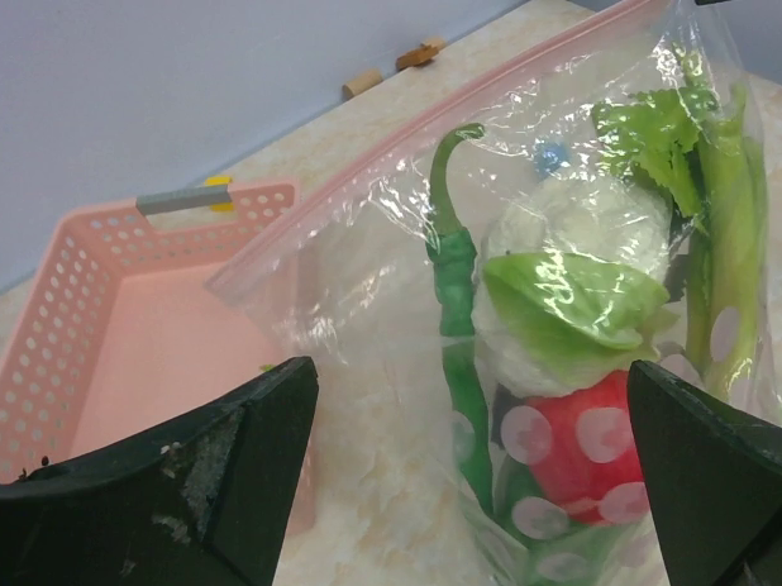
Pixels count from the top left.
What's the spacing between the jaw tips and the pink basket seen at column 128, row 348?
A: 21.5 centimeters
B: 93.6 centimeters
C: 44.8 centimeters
C
